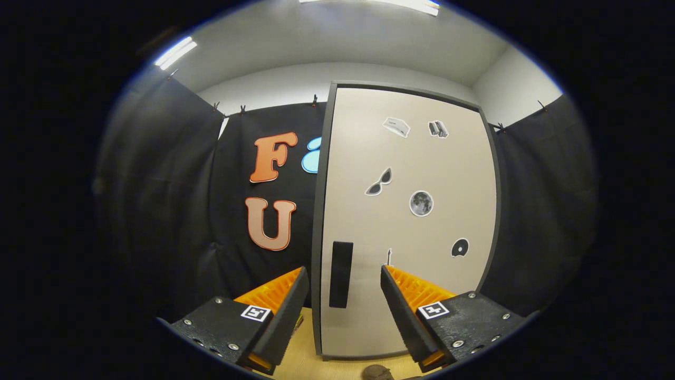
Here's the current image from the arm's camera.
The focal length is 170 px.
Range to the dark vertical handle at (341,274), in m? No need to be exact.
0.25
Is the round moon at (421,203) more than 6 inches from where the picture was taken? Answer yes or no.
yes
